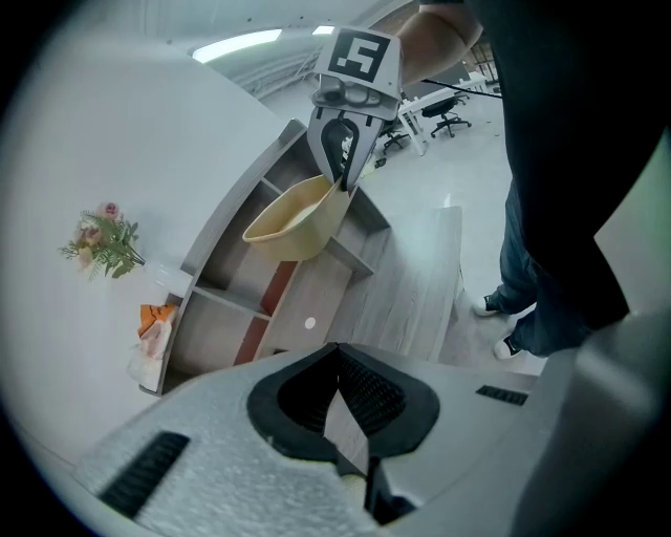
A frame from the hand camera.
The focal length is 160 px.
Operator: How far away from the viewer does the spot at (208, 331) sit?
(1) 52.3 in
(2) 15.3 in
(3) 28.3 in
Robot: 2
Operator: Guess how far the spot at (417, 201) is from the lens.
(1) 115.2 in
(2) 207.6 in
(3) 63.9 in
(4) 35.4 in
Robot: 3
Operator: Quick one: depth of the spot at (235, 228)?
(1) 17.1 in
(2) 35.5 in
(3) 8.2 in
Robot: 1
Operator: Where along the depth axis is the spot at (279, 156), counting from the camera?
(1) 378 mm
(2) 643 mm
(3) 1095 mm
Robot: 1
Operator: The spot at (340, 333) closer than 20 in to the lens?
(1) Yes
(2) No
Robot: 2
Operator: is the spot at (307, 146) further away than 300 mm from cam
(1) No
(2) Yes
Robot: 2
